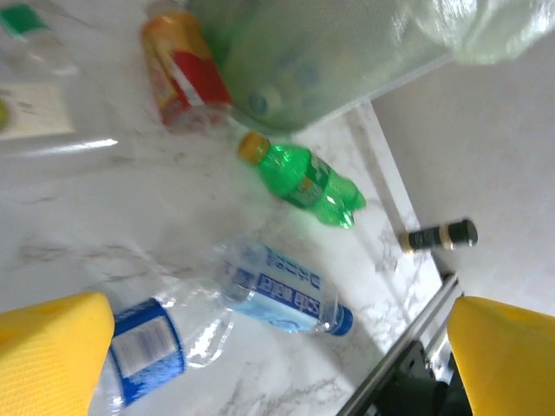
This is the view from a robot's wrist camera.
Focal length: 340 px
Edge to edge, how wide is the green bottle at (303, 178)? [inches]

Roughly 2.3 inches.

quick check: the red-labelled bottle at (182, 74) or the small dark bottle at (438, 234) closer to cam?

Closer: the red-labelled bottle

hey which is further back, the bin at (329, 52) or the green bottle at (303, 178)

I think the green bottle.

